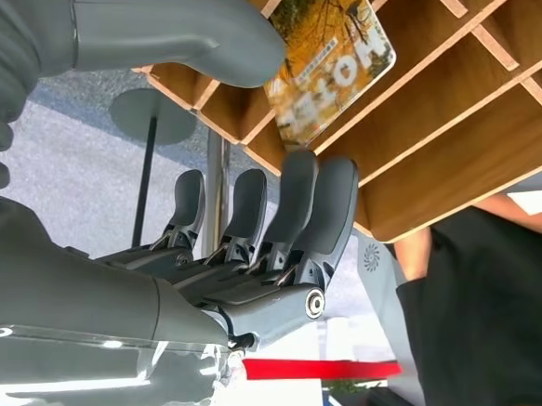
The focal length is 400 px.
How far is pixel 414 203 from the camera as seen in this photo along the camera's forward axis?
0.601 feet

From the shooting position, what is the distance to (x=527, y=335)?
610mm

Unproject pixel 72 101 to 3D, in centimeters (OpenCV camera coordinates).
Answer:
(-62.2, -31.9, 127.0)

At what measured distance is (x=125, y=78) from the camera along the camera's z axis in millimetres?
1211

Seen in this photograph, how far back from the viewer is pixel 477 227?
2.302 ft

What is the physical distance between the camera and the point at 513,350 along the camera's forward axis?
0.617 metres

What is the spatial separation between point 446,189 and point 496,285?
59.5 cm

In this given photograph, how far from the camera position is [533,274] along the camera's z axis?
625mm

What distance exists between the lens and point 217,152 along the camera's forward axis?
1.071 metres

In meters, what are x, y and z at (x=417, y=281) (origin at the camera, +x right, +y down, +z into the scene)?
(0.289, 0.155, 0.777)

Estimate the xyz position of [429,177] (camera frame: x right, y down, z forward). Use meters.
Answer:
(0.072, -0.011, 0.179)

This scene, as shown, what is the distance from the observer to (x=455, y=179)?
0.167m

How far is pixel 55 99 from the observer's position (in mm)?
1260

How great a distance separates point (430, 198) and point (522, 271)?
0.583 m
